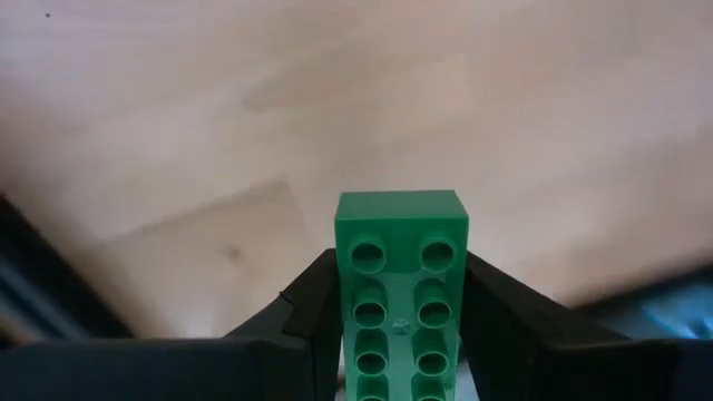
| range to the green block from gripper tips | 2.9 cm |
